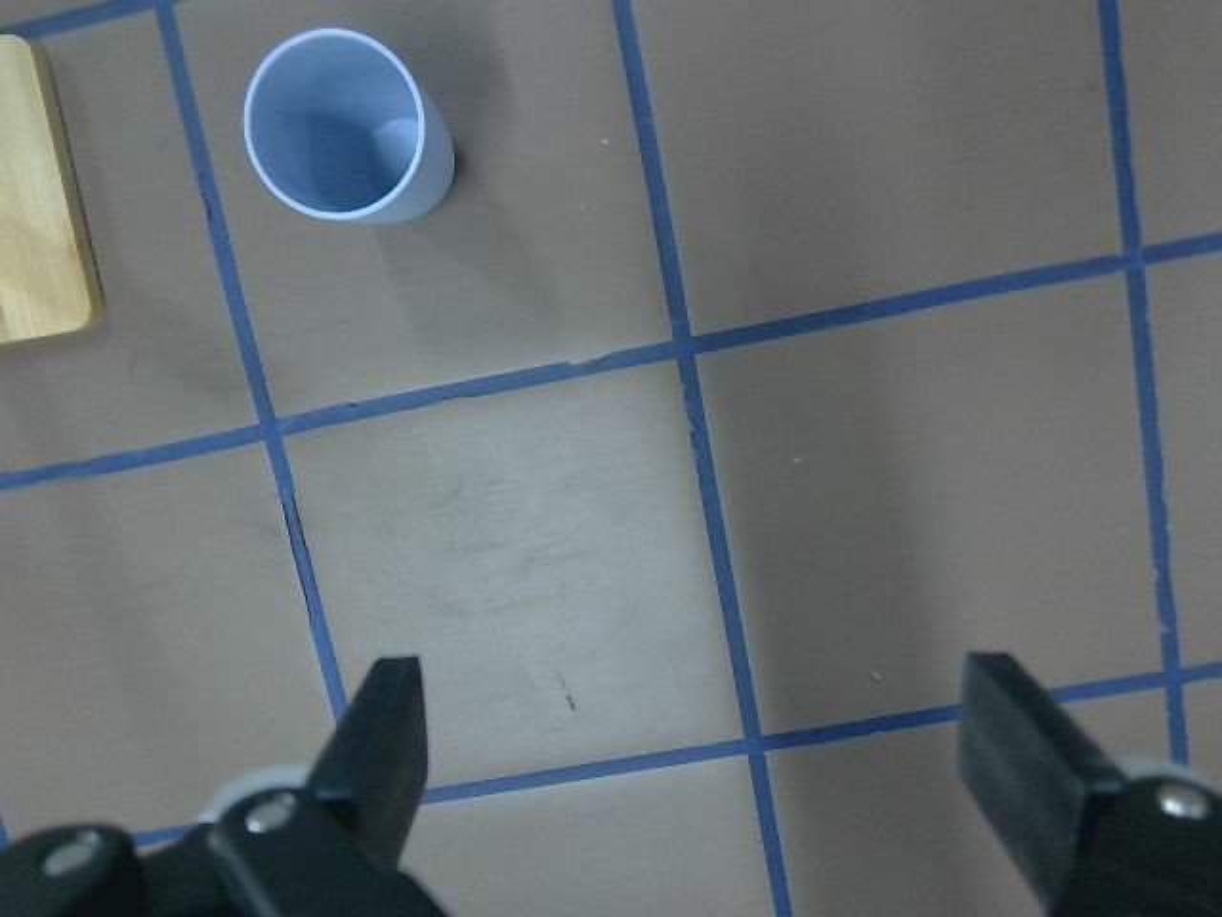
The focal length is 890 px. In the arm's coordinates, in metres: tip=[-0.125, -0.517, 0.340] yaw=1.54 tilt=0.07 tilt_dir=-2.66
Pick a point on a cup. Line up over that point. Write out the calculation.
Cup: at (350, 144)
Spot straight below the gripper: (683, 436)
Error right in the image ≈ -0.173 m
Error up in the image ≈ 0.159 m
Image right, in the arm's axes = (cos(yaw), sin(yaw)) = (cos(1.54), sin(1.54)) = (0.031, 1.000)
Image up, in the arm's axes = (-sin(yaw), cos(yaw)) = (-1.000, 0.031)
Move = error right × image right + error up × image up = -0.173 × (0.031, 1.000) + 0.159 × (-1.000, 0.031) = (-0.164, -0.168) m
Goal = tip + move = (-0.125, -0.517) + (-0.164, -0.168) = (-0.289, -0.685) m
Length of the move = √((-0.164)² + (-0.168)²) = 0.235 m
Lined up already (within 0.02 m)? 0.235 ≥ 0.02, so no
